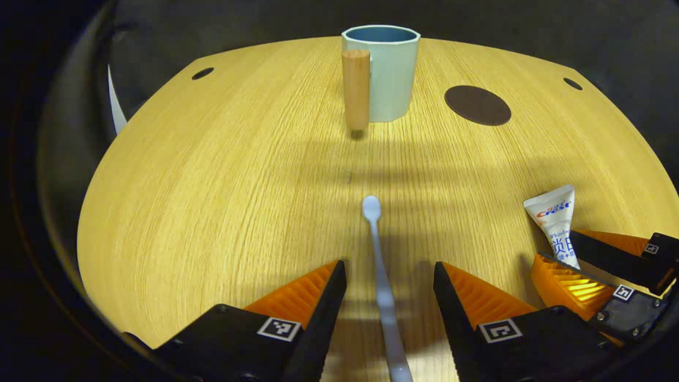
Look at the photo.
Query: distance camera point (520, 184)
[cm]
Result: 17.2 cm
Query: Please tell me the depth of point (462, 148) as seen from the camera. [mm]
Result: 206 mm
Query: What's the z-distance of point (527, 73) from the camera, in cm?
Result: 28.0 cm
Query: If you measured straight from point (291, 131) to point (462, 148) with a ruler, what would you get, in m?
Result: 0.182 m
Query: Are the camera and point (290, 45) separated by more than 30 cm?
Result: Yes
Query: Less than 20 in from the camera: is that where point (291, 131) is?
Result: Yes
